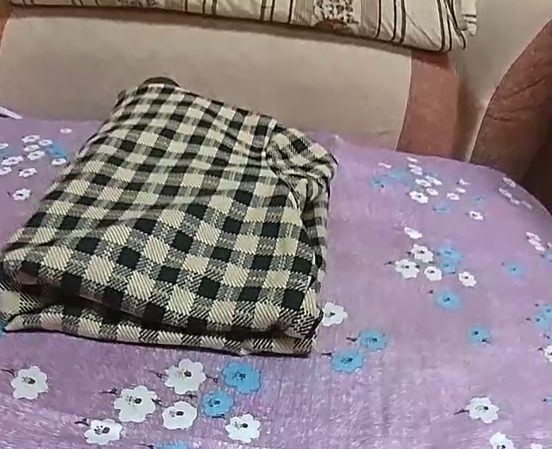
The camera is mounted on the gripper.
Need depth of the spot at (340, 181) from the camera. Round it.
0.57 metres
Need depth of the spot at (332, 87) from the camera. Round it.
0.73 metres
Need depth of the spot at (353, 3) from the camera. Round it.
0.69 metres
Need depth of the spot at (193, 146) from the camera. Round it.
0.42 metres
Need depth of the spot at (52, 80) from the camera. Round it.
0.68 metres
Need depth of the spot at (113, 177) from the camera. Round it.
0.37 metres
